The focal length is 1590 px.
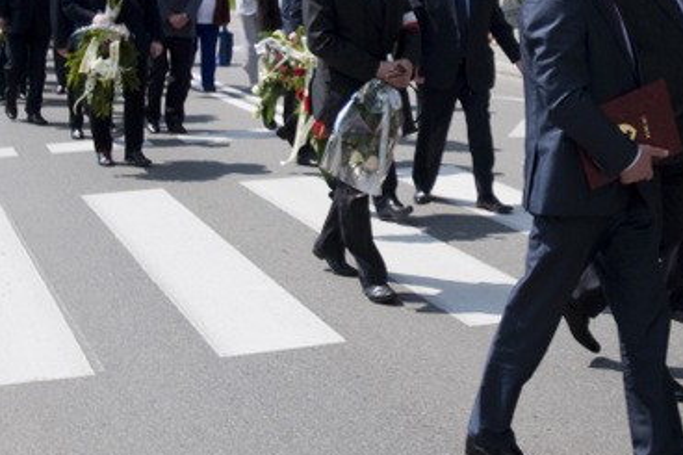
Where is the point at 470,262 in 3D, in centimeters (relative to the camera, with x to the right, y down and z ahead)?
(72, 20, 883)

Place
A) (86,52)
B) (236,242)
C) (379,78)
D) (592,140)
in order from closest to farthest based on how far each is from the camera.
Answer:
(592,140) < (379,78) < (236,242) < (86,52)

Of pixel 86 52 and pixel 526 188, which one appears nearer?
pixel 526 188

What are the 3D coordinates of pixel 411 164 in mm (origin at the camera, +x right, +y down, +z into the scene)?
(563, -510, 12859)

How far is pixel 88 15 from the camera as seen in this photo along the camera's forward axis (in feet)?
42.3

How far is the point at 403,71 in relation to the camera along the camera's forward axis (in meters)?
8.03

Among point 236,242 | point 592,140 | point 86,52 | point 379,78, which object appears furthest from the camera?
point 86,52

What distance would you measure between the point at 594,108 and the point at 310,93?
12.4 feet

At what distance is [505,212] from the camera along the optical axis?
10420mm

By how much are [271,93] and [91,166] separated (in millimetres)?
2884

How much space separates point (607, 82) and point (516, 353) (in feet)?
3.07

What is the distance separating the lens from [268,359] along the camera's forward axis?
6.88 metres

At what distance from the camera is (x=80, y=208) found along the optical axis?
35.6 ft

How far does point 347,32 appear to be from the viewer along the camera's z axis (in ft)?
26.3

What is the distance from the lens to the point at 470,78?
34.5ft

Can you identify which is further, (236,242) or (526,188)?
(236,242)

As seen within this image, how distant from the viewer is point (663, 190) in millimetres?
6270

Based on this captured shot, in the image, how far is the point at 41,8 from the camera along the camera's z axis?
1593 cm

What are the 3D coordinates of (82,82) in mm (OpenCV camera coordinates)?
(-2081, -1169, 12909)

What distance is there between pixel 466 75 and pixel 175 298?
10.6ft

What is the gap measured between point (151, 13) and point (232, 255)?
448 cm

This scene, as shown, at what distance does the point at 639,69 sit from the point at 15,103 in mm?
11913

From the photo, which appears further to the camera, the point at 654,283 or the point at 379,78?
the point at 379,78
